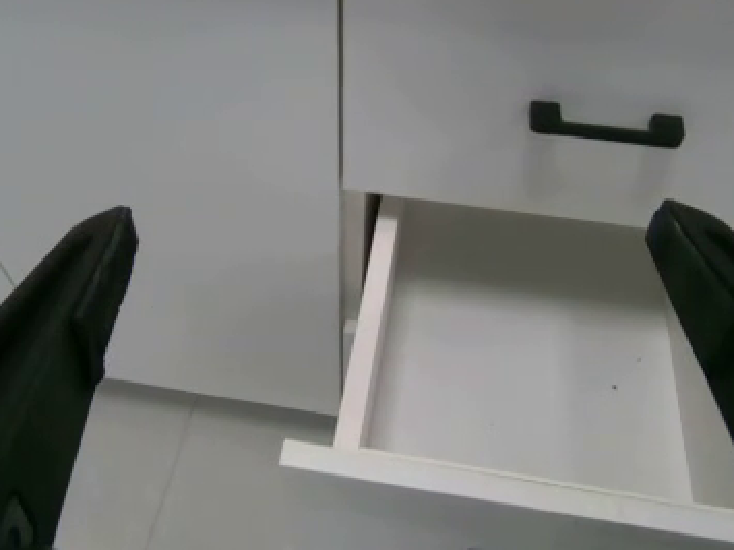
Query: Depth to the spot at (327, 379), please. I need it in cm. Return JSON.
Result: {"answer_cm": 82.7}
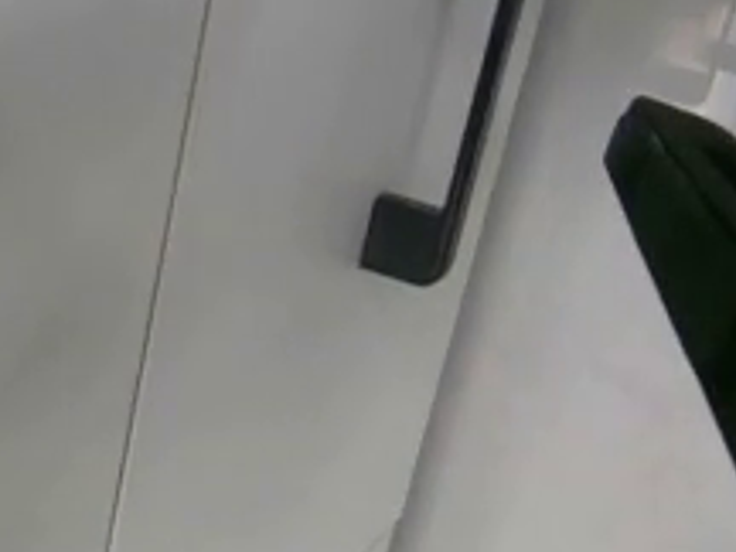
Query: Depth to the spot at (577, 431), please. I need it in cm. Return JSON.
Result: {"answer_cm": 52.9}
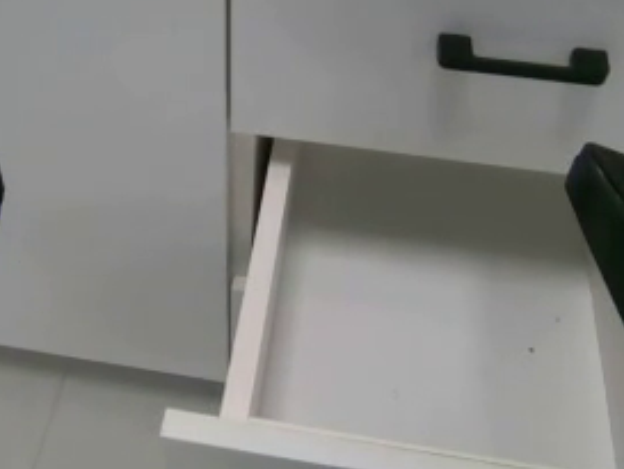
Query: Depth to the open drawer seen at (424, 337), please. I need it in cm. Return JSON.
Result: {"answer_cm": 68.4}
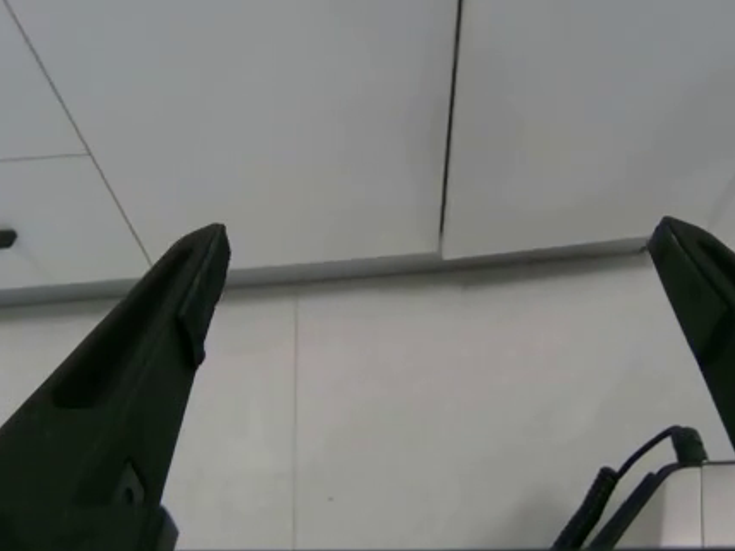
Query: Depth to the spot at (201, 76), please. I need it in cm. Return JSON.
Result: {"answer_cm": 56.1}
